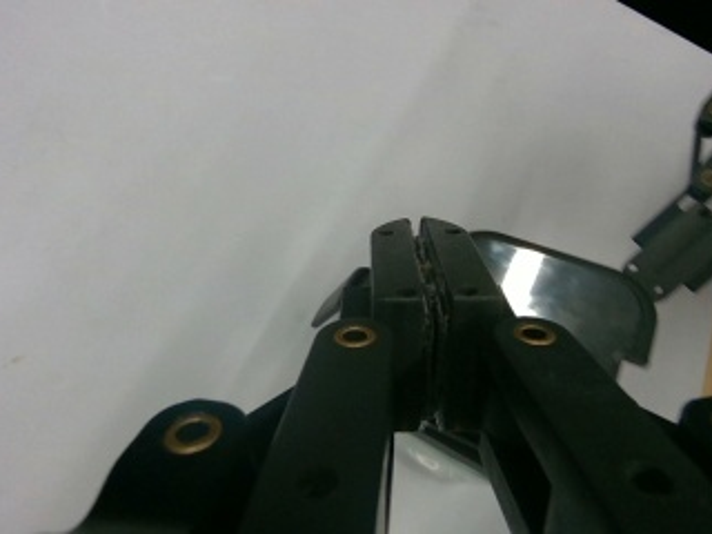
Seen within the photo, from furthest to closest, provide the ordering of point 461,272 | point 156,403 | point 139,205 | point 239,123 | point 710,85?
point 710,85 → point 239,123 → point 139,205 → point 156,403 → point 461,272

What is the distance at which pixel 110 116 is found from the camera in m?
0.272

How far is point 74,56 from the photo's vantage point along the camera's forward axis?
0.931 feet

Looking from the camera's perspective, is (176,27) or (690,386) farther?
(176,27)

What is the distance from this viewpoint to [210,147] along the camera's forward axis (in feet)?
0.905

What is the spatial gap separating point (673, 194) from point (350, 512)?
0.368 m

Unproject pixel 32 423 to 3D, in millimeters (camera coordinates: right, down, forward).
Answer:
(-137, 66, 210)

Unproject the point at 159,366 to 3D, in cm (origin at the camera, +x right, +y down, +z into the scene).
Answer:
(-9.1, 4.6, 22.7)

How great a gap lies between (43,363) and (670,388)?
0.327 m

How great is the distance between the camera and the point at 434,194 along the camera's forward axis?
0.291m

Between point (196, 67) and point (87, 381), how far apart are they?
189mm

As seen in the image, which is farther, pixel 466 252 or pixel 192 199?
pixel 192 199

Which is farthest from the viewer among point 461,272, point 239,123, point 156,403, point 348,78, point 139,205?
point 348,78

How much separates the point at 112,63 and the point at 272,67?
0.300ft

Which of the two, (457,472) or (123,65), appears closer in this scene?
(457,472)

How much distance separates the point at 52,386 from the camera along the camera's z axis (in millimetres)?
217

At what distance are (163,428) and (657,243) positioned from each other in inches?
6.36

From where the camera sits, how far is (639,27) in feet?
1.289

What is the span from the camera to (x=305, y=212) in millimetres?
271

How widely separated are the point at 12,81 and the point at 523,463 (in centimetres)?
31.9

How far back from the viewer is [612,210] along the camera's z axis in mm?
313

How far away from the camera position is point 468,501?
227 mm

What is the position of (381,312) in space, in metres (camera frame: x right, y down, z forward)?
(0.005, 0.008, 0.084)
